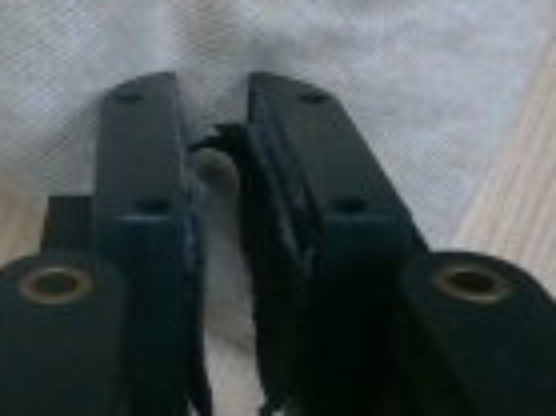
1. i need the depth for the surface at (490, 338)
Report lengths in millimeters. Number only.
67
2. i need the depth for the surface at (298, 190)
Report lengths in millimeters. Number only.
84
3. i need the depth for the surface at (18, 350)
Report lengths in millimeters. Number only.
63
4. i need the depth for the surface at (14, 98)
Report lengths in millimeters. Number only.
93
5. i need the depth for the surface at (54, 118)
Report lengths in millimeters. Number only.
95
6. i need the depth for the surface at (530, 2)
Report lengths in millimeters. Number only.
128
